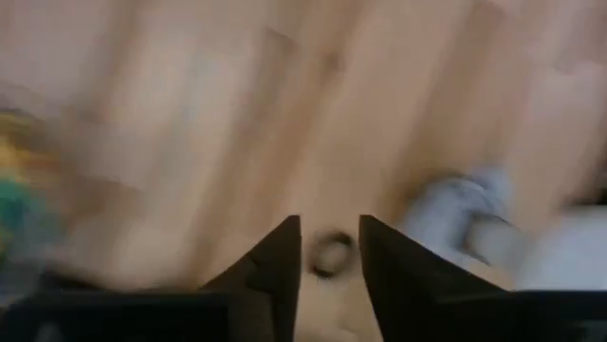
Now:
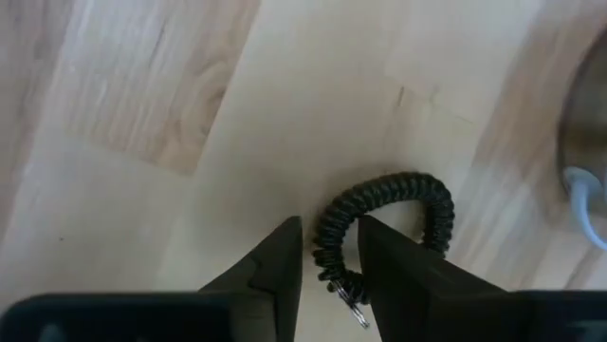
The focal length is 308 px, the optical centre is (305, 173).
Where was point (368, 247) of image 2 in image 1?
on the gripper
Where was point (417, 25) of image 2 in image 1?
[343, 203]
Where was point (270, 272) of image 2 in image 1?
on the gripper
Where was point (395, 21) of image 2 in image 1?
[336, 202]
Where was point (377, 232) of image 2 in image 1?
on the gripper
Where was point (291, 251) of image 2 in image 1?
on the gripper
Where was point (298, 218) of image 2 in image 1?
on the gripper
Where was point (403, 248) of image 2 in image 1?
on the gripper
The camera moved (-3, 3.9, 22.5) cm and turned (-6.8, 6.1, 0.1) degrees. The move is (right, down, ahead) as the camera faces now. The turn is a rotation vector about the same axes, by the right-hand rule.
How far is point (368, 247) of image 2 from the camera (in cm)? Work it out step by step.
Same point in image 1: it moves with the camera, so can't triangulate
Estimated depth ≈ 9.1 cm
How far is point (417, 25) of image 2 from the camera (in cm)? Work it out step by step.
Same point in image 1: (343, 203)
Lens distortion: small
With the camera's turn undone = (343, 203) rotated by (6.8, -6.1, -0.1) degrees = (310, 166)
Disparity in y = 166 − 25 = 141 px
Pixels from centre = 166 − 173 = -7 px
Depth = (focal length × move down − pixels from centre × move ahead) / disparity = (308 × 3.9 − (-7) × 22.5) / 141 = (1201.2 − (-157.5)) / 141 = 1358.7 / 141 = 9.6 cm
